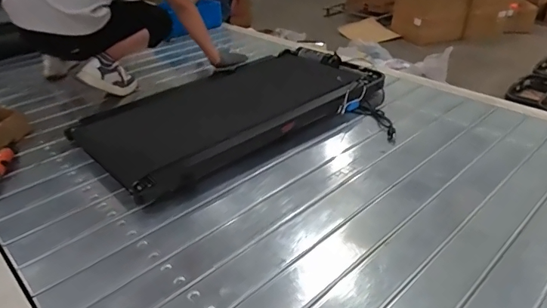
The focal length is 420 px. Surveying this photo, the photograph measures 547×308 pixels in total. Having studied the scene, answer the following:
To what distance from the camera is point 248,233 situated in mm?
997

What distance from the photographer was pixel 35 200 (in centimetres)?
113.8

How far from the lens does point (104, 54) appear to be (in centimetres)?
165.9

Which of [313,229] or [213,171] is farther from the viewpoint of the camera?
[213,171]

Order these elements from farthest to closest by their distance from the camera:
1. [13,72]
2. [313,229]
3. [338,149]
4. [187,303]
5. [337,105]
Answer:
[13,72], [337,105], [338,149], [313,229], [187,303]

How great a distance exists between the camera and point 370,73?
1761 mm

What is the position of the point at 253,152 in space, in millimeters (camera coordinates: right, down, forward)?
(-60, -6, 1266)

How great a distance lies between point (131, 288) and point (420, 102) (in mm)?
1261

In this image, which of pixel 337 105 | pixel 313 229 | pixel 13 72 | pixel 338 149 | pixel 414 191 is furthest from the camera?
pixel 13 72

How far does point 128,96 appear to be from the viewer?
177.6 centimetres

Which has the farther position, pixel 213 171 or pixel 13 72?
pixel 13 72

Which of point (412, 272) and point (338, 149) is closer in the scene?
point (412, 272)

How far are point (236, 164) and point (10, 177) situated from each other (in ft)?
2.147

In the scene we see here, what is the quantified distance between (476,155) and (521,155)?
0.145m

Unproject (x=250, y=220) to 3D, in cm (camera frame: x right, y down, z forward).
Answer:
(-5.6, 16.4, 103.6)

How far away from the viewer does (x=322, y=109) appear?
1.472m

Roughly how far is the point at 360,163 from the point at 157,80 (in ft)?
3.678

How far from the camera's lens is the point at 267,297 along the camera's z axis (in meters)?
0.841

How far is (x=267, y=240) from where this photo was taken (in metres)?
0.979

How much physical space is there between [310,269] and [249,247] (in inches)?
5.82

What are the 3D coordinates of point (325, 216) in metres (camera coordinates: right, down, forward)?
(0.129, 0.155, 1.052)

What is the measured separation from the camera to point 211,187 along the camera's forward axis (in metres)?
1.161

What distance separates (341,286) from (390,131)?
2.284ft
